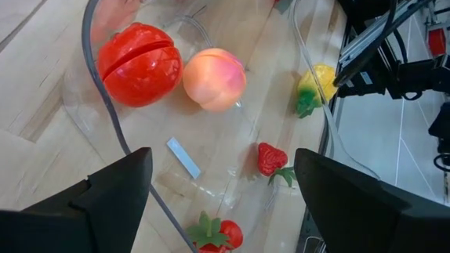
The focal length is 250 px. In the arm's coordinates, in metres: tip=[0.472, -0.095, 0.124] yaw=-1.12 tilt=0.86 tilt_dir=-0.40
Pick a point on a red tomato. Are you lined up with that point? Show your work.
Red tomato: pixel (140, 63)
Spot straight below the gripper: (120, 159)
Error right in the image: about -0.014 m, after correcting for the viewing angle (in raw pixels, the point is right of the landing spot)
Error up in the image: about 0.056 m
Image right, in the arm's axes = (cos(yaw), sin(yaw)) = (cos(-1.12), sin(-1.12)) = (0.436, -0.900)
Image up, in the arm's axes = (-sin(yaw), cos(yaw)) = (0.900, 0.436)
Move = error right * image right + error up * image up = -0.014 * (0.436, -0.900) + 0.056 * (0.900, 0.436) = (0.044, 0.037) m
New position = tip + move = (0.472, -0.095) + (0.044, 0.037) = (0.516, -0.058) m
Length of the move = sqrt(0.044^2 + 0.037^2) = 0.057 m
Lined up (within 0.02 m)? 0.057 >= 0.02, so no
